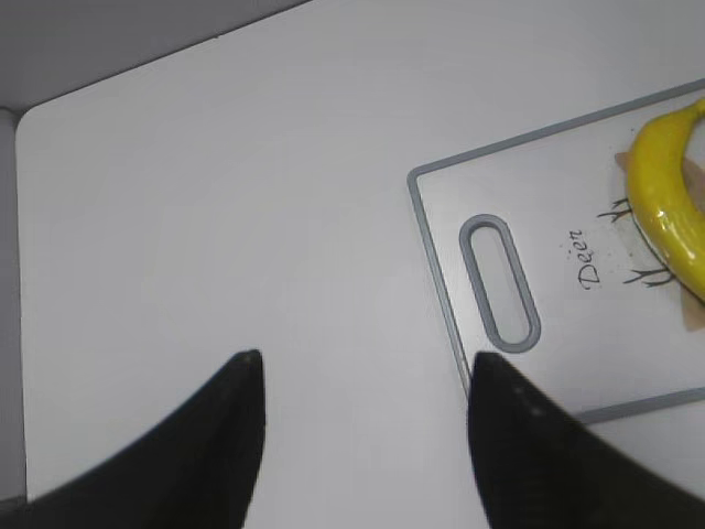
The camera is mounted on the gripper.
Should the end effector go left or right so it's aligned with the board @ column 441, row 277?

right

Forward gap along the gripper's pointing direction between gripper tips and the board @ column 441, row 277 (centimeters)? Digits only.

29.9

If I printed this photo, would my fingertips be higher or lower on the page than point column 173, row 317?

lower

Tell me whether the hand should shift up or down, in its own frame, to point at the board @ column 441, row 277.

down

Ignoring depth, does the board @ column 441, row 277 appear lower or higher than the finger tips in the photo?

higher

